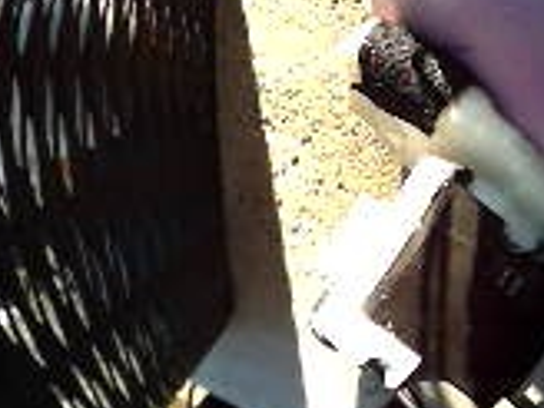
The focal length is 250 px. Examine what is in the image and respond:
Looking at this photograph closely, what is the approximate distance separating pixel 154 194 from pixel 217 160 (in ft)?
0.141

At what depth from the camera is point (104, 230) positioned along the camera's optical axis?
6.7cm

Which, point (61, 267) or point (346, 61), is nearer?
point (61, 267)

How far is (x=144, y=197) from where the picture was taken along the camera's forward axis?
83 millimetres

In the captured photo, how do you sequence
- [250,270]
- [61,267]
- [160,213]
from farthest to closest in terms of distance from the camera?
[250,270]
[160,213]
[61,267]

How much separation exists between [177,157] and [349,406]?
0.194 m

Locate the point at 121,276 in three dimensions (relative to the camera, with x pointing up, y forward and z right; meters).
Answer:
(-0.022, 0.073, -0.050)

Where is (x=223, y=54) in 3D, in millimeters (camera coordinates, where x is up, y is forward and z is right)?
(70, 111, -21)

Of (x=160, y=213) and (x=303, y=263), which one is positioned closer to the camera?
(x=160, y=213)

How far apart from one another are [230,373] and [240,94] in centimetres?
21.6

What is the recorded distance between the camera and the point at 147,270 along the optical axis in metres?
0.084

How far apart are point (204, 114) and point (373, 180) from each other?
0.077 metres

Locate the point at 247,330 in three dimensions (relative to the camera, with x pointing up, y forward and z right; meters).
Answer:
(-0.087, 0.159, -0.017)

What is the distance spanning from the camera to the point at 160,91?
0.283ft

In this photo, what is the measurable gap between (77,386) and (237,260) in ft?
0.335

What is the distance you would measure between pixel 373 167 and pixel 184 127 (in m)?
0.077

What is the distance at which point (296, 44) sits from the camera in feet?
0.321

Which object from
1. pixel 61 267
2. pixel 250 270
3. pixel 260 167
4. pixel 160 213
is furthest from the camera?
pixel 250 270

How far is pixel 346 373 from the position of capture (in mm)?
132

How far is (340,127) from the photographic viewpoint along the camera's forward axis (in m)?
0.100

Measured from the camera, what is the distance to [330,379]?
0.140 m

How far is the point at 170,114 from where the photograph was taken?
0.093 m

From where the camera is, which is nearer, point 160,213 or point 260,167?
point 160,213
